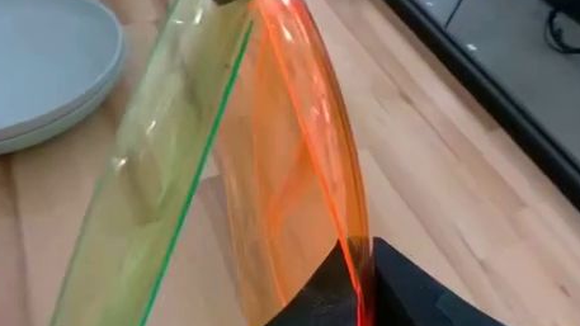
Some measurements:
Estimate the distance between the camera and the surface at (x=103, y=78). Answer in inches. About 12.7 inches.
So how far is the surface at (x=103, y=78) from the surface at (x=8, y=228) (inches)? About 4.8 inches.
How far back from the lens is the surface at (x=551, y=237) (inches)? About 11.7 inches.
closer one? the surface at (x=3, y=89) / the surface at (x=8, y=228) The surface at (x=8, y=228).
